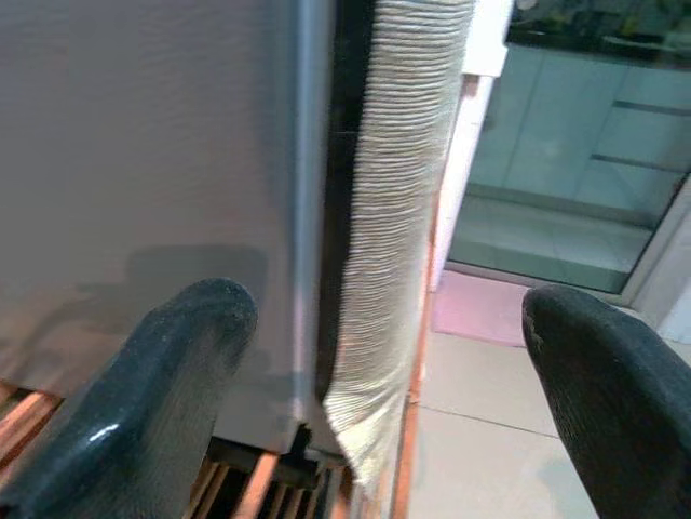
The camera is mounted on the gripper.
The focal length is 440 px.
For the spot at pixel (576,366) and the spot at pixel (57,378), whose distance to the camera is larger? I'd go with the spot at pixel (57,378).
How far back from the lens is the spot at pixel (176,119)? It's roughly 0.137m from the lens.
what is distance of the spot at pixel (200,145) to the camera It's about 0.140m away.
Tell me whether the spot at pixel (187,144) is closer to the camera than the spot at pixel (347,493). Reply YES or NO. YES
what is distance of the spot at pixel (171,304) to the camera Looks like 0.081m.
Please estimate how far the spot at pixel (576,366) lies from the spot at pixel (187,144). About 0.125m.
